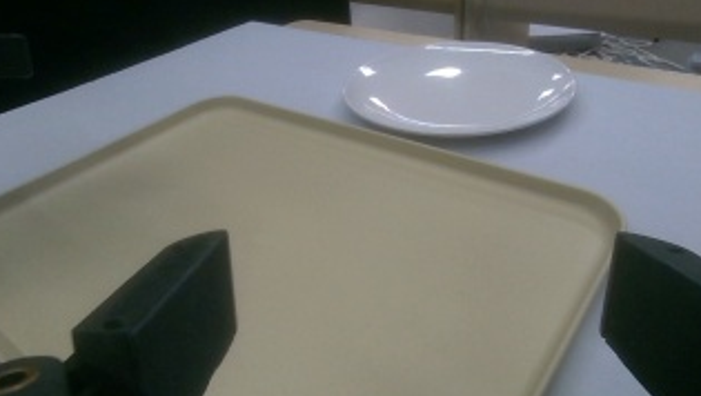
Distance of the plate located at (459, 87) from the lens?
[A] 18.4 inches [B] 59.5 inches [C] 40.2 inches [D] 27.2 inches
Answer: [A]
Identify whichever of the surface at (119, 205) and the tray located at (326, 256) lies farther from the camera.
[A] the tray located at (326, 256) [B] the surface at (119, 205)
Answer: [B]
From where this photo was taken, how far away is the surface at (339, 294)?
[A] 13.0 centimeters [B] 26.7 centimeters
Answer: [B]
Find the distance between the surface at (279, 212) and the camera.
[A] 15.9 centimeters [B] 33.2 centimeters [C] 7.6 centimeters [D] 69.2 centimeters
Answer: [B]
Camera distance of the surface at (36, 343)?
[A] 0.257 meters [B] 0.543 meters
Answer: [A]
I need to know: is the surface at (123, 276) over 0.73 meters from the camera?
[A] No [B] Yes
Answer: [A]
